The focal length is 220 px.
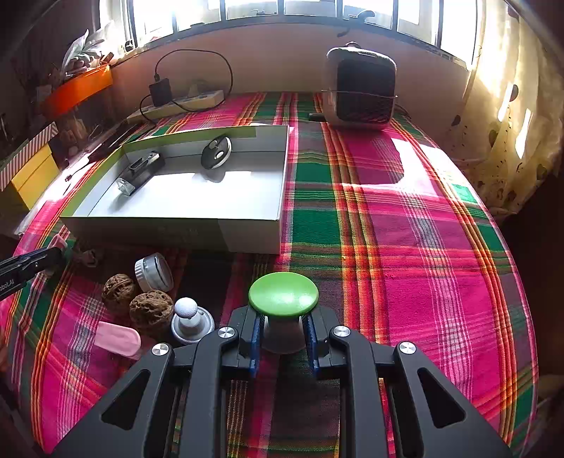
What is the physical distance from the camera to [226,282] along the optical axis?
142 millimetres

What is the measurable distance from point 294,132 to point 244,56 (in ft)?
1.093

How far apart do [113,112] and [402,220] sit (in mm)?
792

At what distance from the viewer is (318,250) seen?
0.157 m

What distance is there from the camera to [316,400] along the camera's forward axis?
9.3 centimetres

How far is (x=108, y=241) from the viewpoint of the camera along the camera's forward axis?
0.537ft

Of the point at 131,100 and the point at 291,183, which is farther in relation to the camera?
the point at 131,100

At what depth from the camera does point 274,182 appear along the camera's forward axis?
207mm

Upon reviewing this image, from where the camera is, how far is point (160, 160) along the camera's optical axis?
23.3 cm

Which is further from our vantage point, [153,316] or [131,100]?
[131,100]

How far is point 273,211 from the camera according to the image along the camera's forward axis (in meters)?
0.182

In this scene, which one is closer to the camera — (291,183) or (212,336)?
(212,336)

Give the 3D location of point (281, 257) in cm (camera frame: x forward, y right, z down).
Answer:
(15.3, 0.1, 1.5)

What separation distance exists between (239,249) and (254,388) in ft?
0.308

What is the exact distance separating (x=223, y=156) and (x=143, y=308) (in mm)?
169

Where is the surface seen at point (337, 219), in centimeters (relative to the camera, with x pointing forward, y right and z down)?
(17.6, 4.7, -1.4)

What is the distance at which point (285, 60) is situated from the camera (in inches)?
15.81

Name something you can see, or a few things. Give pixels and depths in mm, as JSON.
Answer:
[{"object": "plaid-clothed desk", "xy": [405, 226], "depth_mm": 171}]
